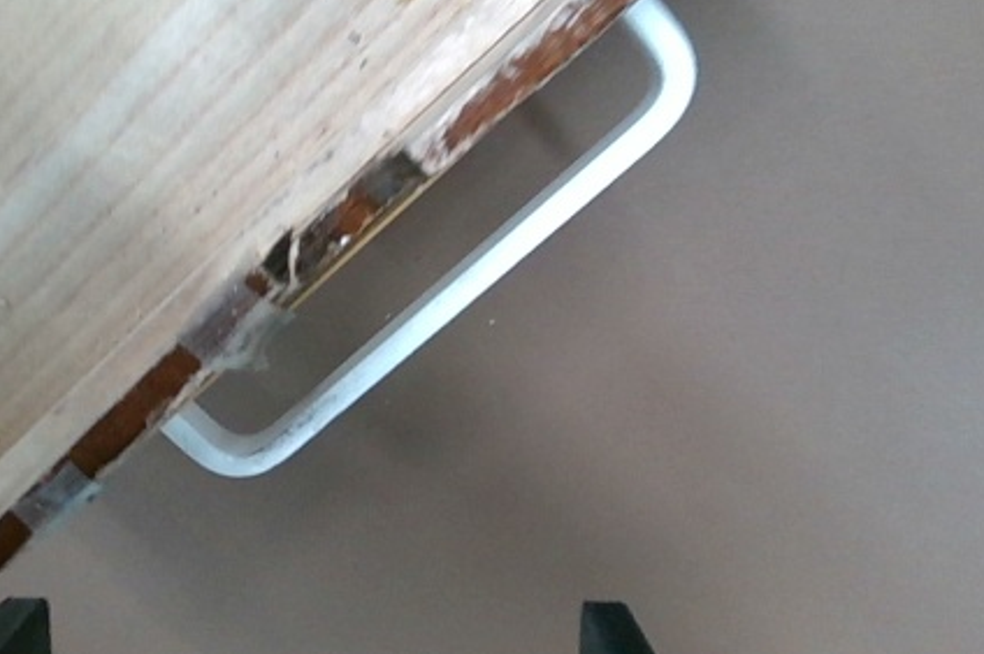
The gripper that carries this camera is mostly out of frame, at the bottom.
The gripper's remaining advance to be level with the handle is 3.6 in.
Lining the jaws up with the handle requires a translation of 1.2 in to the left and 0.3 in up.
